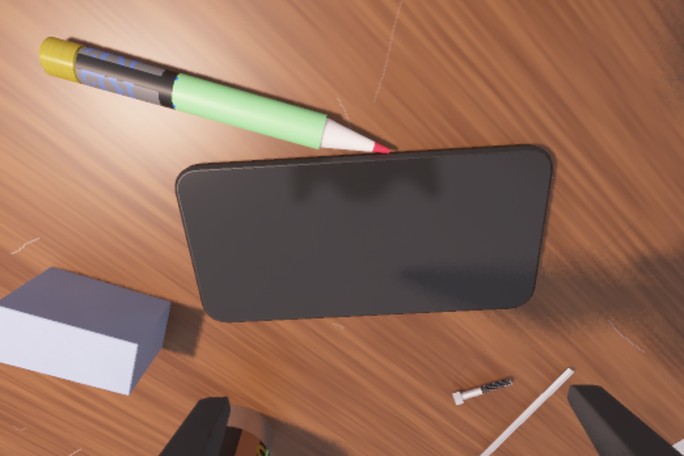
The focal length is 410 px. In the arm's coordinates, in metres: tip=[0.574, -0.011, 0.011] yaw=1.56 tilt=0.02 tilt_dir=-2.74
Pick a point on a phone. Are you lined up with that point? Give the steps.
Phone: at (366, 232)
Spot straight below the gripper: (375, 251)
Offset right in the picture ≈ -0.004 m
Offset up in the picture ≈ 0.009 m
Picture right, in the arm's axes = (cos(yaw), sin(yaw)) = (cos(1.56), sin(1.56)) = (0.011, 1.000)
Picture up, in the arm's axes = (-sin(yaw), cos(yaw)) = (-1.000, 0.011)
Move = offset right × picture right + offset up × picture up = -0.004 × (0.011, 1.000) + 0.009 × (-1.000, 0.011) = (-0.009, -0.004) m
Target = tip + move = (0.574, -0.011) + (-0.009, -0.004) = (0.565, -0.015) m
Length of the move = √((-0.009)² + (-0.004)²) = 0.010 m
Lined up (within 0.02 m)? 0.010 < 0.02, so yes
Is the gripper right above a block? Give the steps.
Block: at (80, 329)
Spot straight below the gripper: (375, 251)
Offset right in the picture ≈ -0.119 m
Offset up in the picture ≈ -0.018 m
Picture right, in the arm's axes = (cos(yaw), sin(yaw)) = (cos(1.56), sin(1.56)) = (0.011, 1.000)
Picture up, in the arm's axes = (-sin(yaw), cos(yaw)) = (-1.000, 0.011)
Move = offset right × picture right + offset up × picture up = -0.119 × (0.011, 1.000) + (-0.018) × (-1.000, 0.011) = (0.017, -0.119) m
Target = tip + move = (0.574, -0.011) + (0.017, -0.119) = (0.591, -0.130) m
Length of the move = √(0.017² + (-0.119)²) = 0.120 m
Lined up (within 0.02 m)? 0.120 ≥ 0.02, so no
